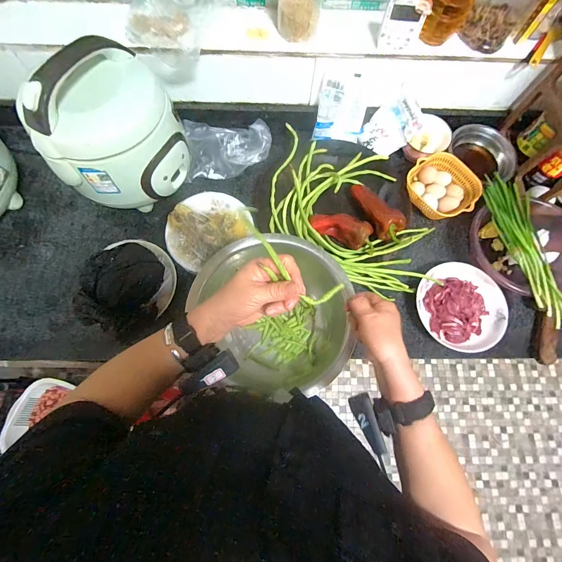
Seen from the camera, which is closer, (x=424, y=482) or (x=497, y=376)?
(x=424, y=482)

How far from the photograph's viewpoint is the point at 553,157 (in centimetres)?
63.9

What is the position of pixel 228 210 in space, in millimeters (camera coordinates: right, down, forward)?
(-111, -150, 626)

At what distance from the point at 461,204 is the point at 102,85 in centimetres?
75.5

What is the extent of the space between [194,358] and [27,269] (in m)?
0.52

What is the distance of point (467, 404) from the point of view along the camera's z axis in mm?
1310

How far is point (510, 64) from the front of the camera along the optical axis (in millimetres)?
617

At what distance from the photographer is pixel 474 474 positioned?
124.0 cm

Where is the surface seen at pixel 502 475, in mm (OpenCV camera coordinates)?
(935, 821, 1242)

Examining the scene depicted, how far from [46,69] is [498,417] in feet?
5.98

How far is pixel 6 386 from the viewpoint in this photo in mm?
1007

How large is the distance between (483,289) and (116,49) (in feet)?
2.71

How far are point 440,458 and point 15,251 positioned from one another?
2.842 ft

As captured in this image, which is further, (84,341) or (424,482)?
(84,341)

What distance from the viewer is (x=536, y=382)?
135.3cm

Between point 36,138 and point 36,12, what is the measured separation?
0.34m

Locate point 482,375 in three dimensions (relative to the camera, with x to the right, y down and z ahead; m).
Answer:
(0.923, 0.434, 1.350)

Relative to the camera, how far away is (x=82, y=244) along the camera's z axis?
2.137ft

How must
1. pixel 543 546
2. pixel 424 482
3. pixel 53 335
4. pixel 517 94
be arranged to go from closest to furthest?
pixel 424 482 < pixel 53 335 < pixel 517 94 < pixel 543 546

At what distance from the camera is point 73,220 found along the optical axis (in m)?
0.67

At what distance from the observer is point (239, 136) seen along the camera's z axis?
689 millimetres

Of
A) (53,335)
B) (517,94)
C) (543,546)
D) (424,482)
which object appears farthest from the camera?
(543,546)

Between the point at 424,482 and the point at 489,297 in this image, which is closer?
the point at 424,482
